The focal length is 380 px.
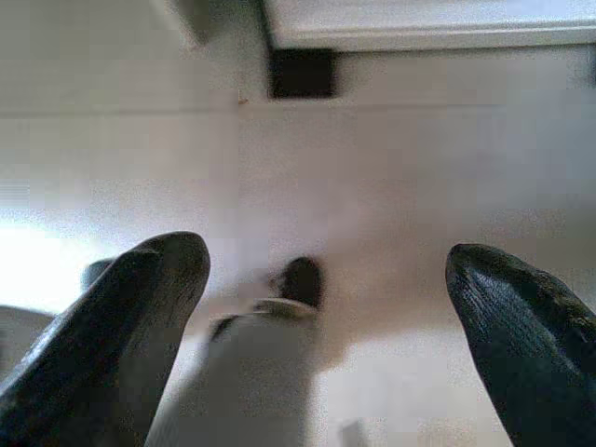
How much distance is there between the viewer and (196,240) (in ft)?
0.330

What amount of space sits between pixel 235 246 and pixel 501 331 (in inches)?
22.85

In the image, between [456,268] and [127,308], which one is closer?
[127,308]

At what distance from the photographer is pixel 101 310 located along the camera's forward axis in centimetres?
6.3

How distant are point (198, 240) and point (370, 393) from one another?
62.9cm

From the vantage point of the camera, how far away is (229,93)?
633mm

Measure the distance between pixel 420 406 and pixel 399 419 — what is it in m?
0.042

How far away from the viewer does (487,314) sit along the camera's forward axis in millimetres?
82

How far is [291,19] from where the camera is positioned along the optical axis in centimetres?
55.9

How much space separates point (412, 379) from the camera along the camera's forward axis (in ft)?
2.091

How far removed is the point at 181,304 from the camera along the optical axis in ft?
0.289

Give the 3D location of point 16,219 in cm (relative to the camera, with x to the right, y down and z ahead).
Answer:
(-48.8, 0.2, 65.2)

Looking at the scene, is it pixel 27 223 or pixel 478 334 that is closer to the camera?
pixel 478 334

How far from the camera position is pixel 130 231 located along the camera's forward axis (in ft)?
2.104

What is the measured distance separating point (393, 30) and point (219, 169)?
36.7cm

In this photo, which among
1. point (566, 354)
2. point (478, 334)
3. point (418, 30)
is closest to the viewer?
point (566, 354)

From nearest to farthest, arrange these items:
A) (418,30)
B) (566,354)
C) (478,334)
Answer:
(566,354) → (478,334) → (418,30)

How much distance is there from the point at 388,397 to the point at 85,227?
594 millimetres

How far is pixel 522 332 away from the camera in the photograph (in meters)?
0.070

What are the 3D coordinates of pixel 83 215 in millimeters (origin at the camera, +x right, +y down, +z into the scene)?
(-368, -5, 645)

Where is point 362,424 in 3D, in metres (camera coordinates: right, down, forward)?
(0.111, 0.353, 0.644)

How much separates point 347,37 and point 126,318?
0.640 m
